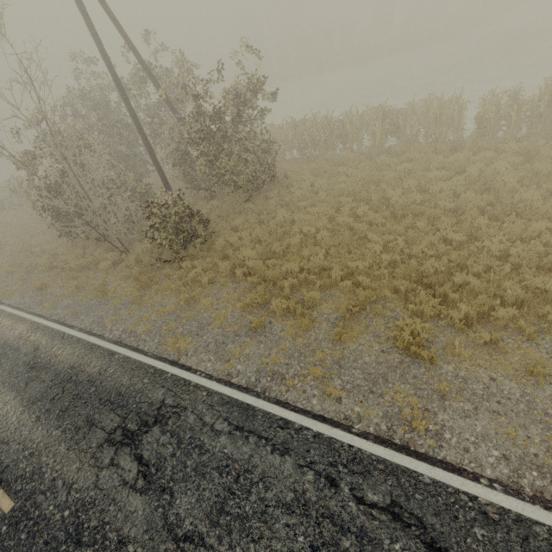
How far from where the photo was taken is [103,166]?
16.1 metres

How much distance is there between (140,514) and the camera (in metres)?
4.93

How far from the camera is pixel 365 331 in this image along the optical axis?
6754mm

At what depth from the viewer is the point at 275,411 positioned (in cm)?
574

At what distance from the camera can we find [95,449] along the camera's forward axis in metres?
6.07

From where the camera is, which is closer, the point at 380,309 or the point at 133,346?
the point at 380,309

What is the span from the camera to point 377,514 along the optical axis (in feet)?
13.7

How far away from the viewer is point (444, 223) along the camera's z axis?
8.59 metres

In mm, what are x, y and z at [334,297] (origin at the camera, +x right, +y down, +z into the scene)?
(1663, 604, 7883)

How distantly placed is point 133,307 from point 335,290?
7.00 metres

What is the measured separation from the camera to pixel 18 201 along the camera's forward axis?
27.4m

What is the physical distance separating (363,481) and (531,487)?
7.84 ft

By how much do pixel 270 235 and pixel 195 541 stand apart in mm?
9288

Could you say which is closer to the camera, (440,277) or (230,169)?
(440,277)

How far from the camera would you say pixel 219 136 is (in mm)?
11266

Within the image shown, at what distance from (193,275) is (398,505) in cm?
820

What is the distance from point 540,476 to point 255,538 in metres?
4.42

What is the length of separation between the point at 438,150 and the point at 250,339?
11840mm

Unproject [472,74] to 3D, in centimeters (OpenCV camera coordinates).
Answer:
(1456, -1495, 2048)

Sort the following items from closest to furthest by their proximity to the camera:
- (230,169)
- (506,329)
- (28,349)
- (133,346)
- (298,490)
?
1. (298,490)
2. (506,329)
3. (133,346)
4. (28,349)
5. (230,169)

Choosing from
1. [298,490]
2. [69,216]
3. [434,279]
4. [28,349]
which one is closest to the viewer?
[298,490]
